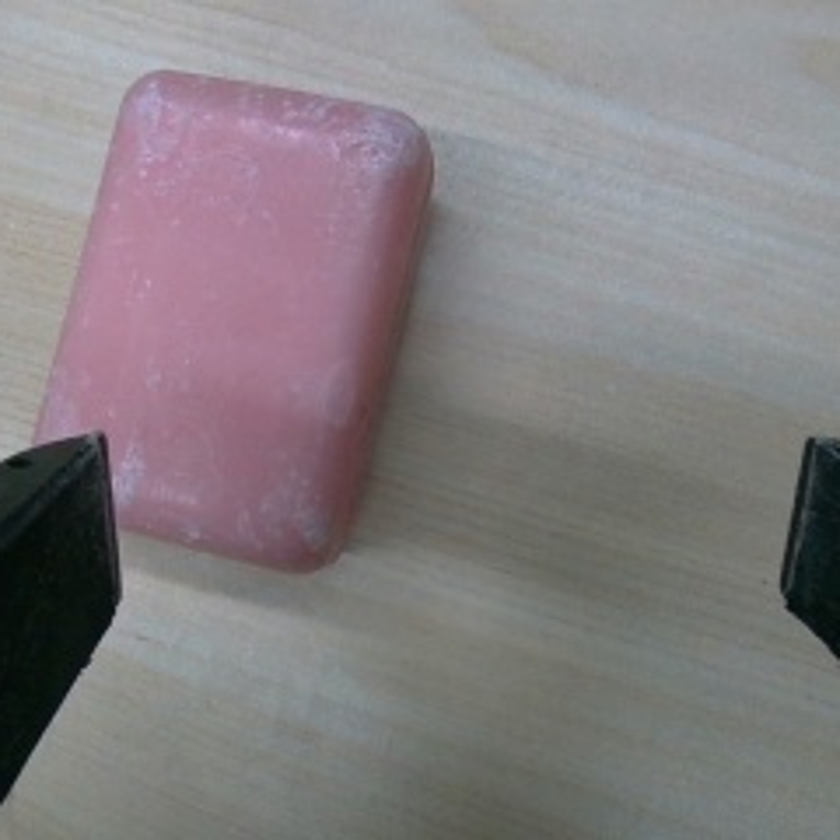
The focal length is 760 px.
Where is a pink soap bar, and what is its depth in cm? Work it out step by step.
Position in the image: (246, 260)
Edges: (179, 540), (288, 91)
Size in the image = sqrt((288 - 179)**2 + (540 - 91)**2) = 462 px
Real size ~ 7.4 cm
Distance from the camera = focal length * real size / size in the image = 760 * 7.4 / 462 = 12.2 cm
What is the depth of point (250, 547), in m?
0.12
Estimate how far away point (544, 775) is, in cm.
13.8
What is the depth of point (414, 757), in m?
0.14
